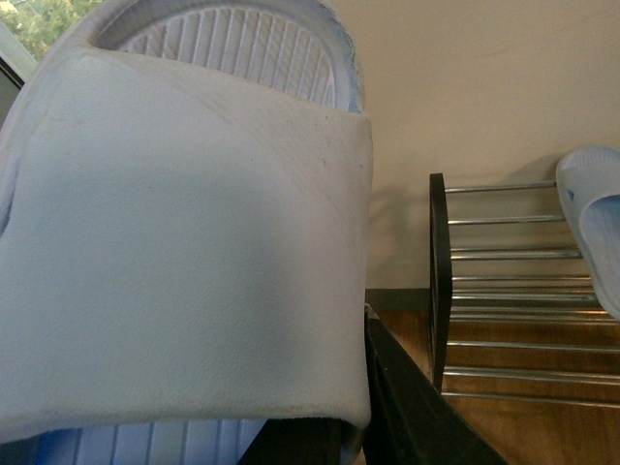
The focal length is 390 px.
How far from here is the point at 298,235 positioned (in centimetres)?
6.9

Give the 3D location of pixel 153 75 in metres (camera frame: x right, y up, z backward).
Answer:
(-0.030, 0.031, -0.074)

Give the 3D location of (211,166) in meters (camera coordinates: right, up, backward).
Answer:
(-0.017, 0.013, -0.068)

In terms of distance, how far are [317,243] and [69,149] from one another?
0.156 ft

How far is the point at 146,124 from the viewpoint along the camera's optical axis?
0.07 m

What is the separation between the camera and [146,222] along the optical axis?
0.06m

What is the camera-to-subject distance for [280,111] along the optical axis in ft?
0.25

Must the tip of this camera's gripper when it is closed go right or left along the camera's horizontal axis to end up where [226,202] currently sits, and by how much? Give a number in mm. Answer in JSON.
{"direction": "left", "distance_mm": 23}

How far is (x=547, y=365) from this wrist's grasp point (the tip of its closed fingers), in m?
0.79

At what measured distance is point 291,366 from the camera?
0.06 meters

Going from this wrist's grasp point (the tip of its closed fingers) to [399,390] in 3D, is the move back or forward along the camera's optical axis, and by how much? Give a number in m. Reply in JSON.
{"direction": "back", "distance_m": 0.035}

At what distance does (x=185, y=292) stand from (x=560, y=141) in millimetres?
539

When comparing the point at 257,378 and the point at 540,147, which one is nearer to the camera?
the point at 257,378

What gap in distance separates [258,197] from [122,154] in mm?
25

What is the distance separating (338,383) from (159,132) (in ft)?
0.18

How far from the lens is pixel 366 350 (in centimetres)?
7.4

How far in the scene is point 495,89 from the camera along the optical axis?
1.431 ft

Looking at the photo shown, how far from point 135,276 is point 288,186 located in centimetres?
3.0

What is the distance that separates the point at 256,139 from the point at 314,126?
0.01 meters

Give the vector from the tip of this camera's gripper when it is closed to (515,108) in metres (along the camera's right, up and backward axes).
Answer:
(0.232, 0.172, -0.347)

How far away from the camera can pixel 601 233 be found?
1.380 ft

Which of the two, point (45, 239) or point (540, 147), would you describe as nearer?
point (45, 239)

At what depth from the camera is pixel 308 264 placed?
68 mm

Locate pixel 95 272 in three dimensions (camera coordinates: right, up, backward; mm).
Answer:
(-34, -6, -61)
